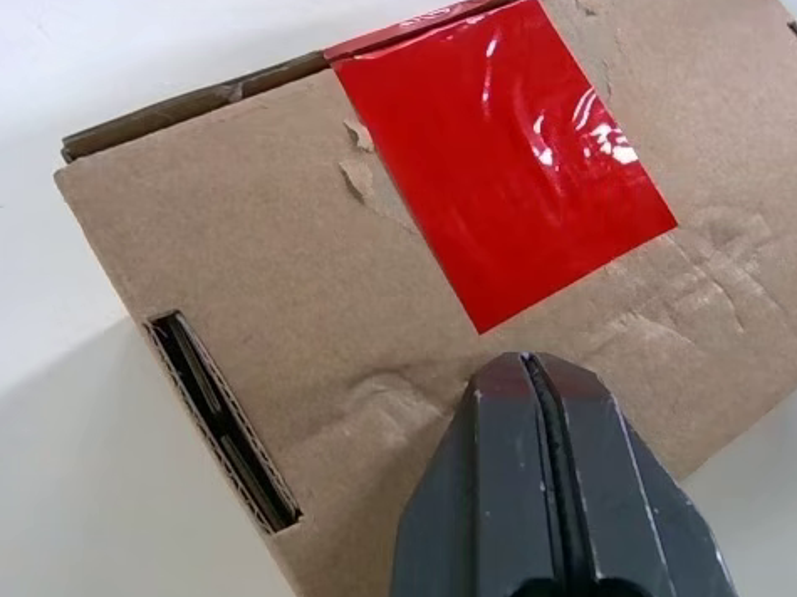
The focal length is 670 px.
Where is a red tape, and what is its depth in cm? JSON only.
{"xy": [497, 155], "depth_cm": 10.7}
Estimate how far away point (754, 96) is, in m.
0.123
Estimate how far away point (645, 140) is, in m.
0.115
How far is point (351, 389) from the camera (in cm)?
9.1
